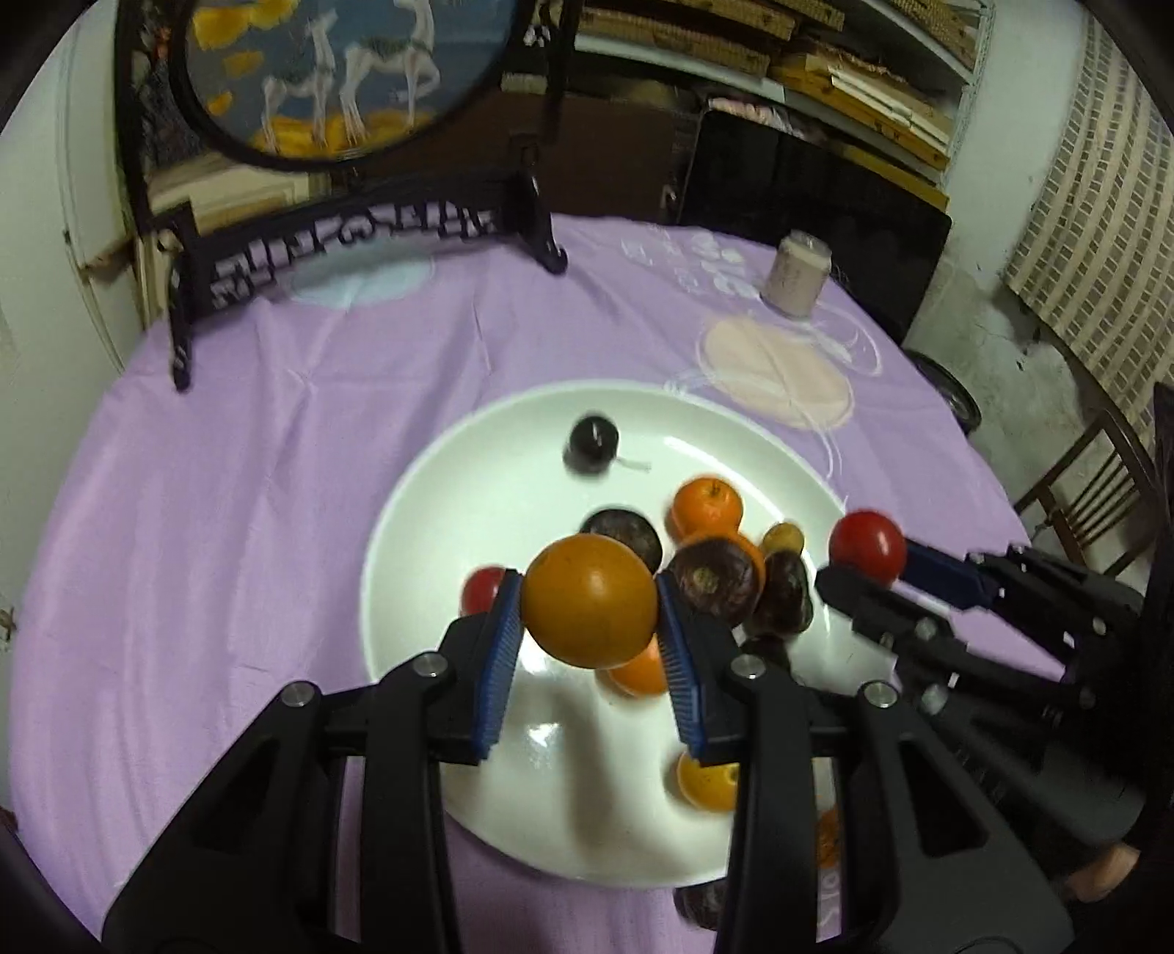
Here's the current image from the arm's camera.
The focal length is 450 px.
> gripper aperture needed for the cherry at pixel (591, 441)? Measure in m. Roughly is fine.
0.03 metres
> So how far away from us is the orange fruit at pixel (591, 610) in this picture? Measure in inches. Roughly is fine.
4 inches
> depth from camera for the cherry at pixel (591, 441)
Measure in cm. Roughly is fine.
24 centimetres
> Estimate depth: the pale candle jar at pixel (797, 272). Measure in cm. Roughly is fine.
42 centimetres
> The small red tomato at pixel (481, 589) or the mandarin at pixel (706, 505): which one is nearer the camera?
the small red tomato
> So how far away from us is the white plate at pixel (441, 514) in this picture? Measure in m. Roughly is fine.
0.20 metres
